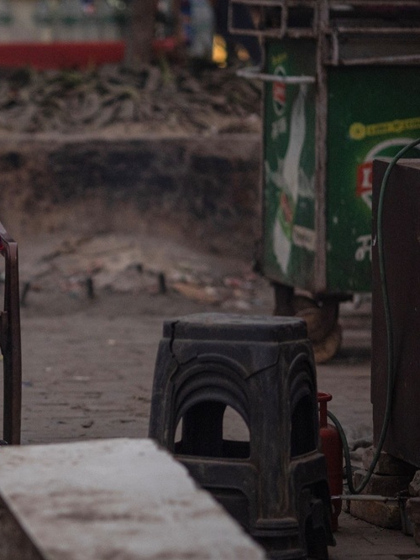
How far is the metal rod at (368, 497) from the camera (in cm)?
884.4
